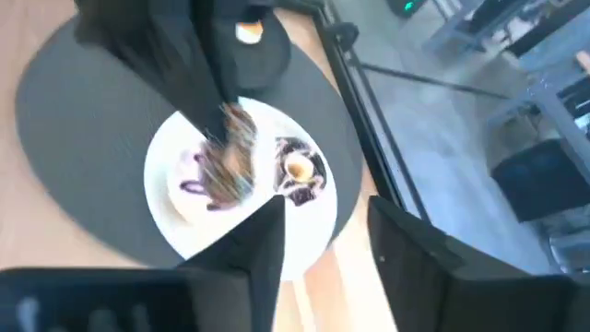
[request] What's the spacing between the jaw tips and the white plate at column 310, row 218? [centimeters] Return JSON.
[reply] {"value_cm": 21.7}
